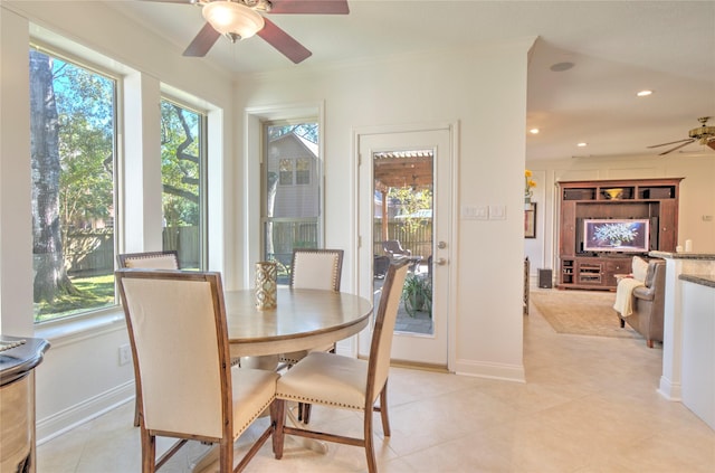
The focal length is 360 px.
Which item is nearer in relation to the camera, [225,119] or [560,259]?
[225,119]

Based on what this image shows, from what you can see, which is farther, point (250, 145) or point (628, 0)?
point (250, 145)

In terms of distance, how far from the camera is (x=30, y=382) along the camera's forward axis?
3.37 feet

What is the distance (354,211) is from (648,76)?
303cm

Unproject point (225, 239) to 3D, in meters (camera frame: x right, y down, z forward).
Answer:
(-1.26, 0.03, 3.45)

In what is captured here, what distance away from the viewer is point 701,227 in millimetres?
6672

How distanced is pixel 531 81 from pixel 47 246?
4094mm

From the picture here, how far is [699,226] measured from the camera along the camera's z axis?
6680 millimetres

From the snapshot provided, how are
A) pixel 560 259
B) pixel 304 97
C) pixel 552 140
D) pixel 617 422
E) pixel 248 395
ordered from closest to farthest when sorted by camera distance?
1. pixel 248 395
2. pixel 617 422
3. pixel 304 97
4. pixel 552 140
5. pixel 560 259

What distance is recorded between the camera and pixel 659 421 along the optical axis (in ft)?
7.18

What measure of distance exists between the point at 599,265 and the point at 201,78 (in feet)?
23.8

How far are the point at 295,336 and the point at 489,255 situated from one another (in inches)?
76.2

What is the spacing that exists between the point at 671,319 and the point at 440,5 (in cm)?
264

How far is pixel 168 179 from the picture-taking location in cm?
301

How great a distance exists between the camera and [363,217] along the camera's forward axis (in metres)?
3.21

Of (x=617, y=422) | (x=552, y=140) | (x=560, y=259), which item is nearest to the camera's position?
(x=617, y=422)

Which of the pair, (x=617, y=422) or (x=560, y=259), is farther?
(x=560, y=259)

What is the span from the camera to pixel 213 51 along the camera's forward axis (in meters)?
2.98

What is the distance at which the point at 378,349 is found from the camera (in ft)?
5.29

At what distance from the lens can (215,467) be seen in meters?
1.66

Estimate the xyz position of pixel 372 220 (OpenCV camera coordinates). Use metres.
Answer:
(0.13, -0.14, 3.21)

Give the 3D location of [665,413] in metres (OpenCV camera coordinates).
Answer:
(1.94, 1.11, 2.29)

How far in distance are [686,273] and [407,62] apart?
2561mm
